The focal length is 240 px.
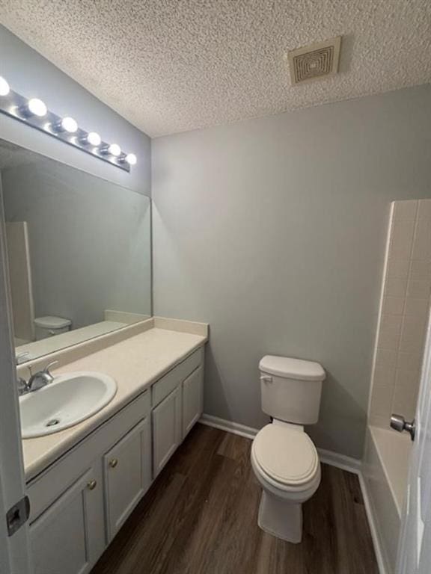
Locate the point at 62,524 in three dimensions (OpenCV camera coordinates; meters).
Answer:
(-0.56, 0.86, 0.89)

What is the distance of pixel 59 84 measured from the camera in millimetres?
1337

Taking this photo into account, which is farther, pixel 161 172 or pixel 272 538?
pixel 161 172

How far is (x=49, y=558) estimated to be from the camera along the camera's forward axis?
2.80 feet

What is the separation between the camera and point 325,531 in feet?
4.26

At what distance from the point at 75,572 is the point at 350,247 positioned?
2047 millimetres

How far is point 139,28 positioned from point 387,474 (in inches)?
94.6

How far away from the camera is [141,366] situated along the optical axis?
1447 mm

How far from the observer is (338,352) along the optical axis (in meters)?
1.63

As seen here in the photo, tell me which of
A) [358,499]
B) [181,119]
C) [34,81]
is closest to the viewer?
[34,81]

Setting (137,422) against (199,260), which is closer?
(137,422)

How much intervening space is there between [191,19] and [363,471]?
264cm

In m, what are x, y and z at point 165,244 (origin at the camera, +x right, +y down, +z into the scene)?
(-0.42, -0.37, 2.09)

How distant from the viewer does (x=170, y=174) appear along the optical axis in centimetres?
201

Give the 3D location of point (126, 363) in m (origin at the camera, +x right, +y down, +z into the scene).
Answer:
(-0.54, 0.47, 1.49)

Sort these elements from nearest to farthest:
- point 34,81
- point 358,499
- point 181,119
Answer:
point 34,81 < point 358,499 < point 181,119

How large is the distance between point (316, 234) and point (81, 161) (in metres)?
1.58

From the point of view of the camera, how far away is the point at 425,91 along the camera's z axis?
53.0 inches

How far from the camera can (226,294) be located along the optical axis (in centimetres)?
191

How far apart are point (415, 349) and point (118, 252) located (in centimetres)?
211

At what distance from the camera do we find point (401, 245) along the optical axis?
143cm

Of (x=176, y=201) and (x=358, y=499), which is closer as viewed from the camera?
(x=358, y=499)

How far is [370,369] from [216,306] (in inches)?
44.3
